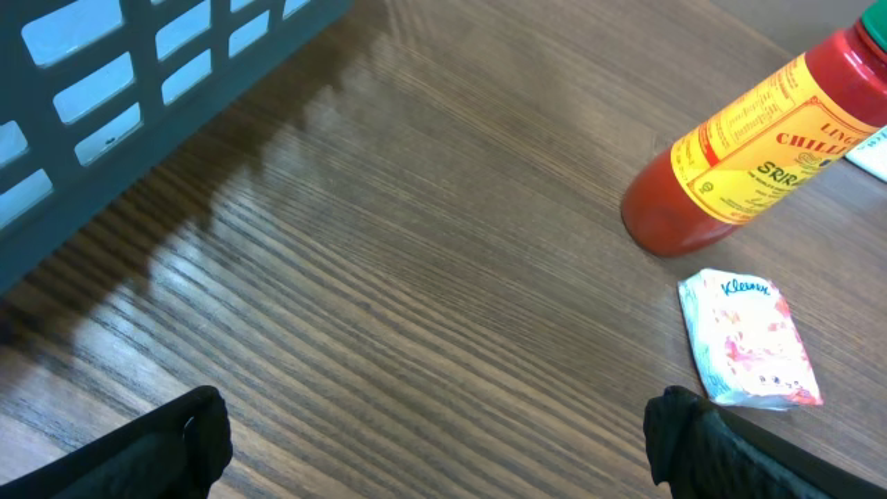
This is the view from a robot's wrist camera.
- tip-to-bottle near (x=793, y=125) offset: right: 15.5 centimetres, up: 3.5 centimetres and forward: 13.2 centimetres
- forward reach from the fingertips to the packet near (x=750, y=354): 11.8 centimetres
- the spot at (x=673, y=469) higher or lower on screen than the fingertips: lower
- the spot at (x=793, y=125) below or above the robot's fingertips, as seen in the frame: above
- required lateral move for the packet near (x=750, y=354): right
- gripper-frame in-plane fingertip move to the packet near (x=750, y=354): right: 16.2 centimetres and down: 8.1 centimetres
